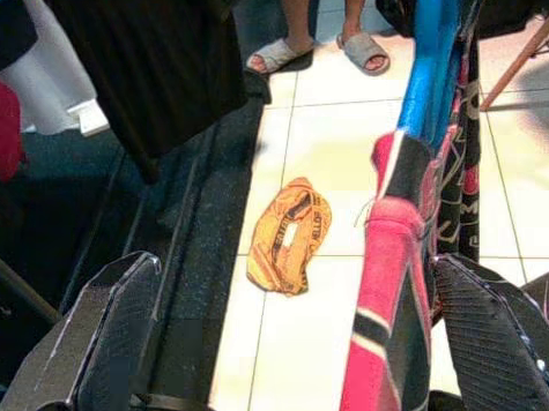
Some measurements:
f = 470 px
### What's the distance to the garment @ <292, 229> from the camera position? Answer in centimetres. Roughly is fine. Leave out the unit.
115

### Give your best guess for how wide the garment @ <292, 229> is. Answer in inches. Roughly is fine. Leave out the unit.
6

